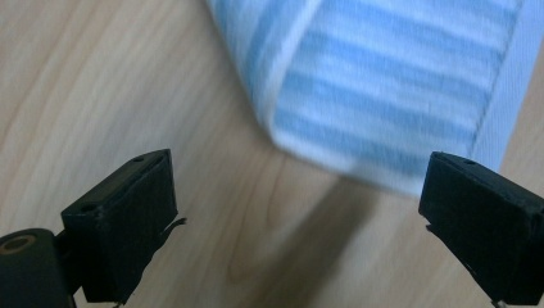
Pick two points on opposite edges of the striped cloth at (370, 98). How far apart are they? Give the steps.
Real span ≈ 12.2 cm
Edge pixels: (250, 98), (522, 98)
Span in the image = 522 - 250 = 272 px
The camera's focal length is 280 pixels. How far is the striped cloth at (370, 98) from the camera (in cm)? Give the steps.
Depth = focal length · real span / span in the image = 280 · 12.2 / 272 = 12.6 cm
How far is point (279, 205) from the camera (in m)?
0.126
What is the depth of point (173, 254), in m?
0.126
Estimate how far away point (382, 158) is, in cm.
12.5
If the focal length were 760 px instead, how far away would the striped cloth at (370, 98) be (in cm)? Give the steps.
Depth = focal length · real span / span in the image = 760 · 12.2 / 272 = 34.1 cm
